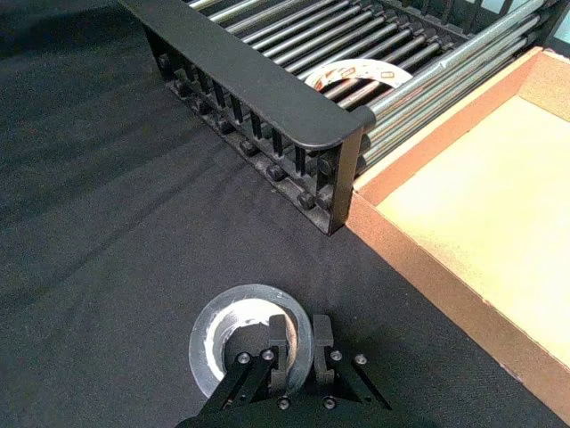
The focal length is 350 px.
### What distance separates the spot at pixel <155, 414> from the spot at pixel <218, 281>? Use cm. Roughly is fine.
7 cm

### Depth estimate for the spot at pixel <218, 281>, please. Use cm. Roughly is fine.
21 cm

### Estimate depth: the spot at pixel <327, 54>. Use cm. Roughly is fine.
32 cm

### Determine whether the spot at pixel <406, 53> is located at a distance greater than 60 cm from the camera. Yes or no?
No

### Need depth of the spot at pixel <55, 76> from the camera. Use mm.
339 mm

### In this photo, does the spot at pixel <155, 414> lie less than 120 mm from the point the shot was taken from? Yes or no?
No

